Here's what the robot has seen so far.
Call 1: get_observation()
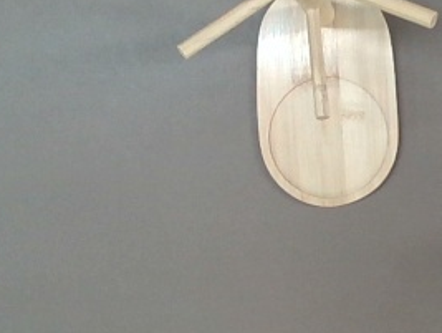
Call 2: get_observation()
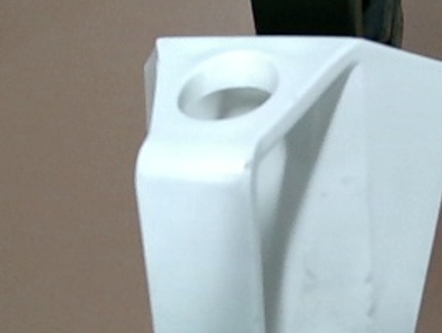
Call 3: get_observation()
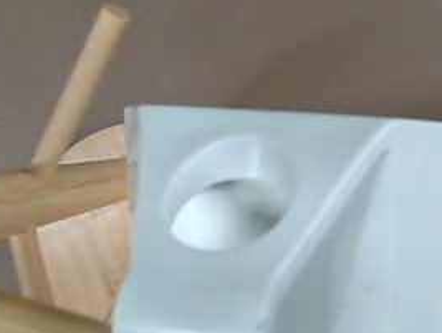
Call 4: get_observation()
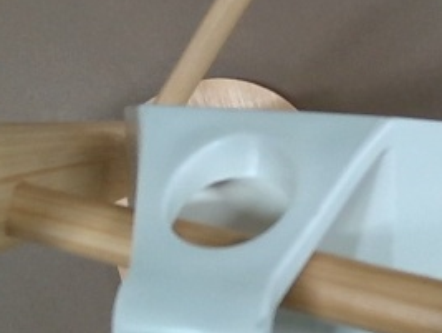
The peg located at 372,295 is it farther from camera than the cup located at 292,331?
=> no
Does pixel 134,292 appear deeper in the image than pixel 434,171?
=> no
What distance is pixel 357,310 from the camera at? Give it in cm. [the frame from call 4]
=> 8.9
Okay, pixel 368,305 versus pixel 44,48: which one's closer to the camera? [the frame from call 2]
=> pixel 368,305
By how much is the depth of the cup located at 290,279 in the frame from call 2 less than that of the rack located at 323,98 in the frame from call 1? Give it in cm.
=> 38.7
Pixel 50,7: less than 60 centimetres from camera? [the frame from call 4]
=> yes
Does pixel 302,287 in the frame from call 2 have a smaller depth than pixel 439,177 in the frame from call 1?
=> yes
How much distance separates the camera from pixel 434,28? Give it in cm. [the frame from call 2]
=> 61.4
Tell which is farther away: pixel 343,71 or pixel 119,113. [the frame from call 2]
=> pixel 119,113
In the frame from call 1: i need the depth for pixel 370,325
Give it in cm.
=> 64.5
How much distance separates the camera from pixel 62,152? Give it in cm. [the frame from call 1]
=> 69.0
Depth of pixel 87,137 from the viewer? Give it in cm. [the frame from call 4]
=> 14.9
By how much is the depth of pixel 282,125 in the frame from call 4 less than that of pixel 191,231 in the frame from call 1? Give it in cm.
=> 56.1
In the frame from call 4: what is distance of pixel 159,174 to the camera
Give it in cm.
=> 10.8
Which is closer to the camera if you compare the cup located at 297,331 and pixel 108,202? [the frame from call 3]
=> cup located at 297,331
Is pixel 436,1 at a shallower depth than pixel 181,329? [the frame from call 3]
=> no
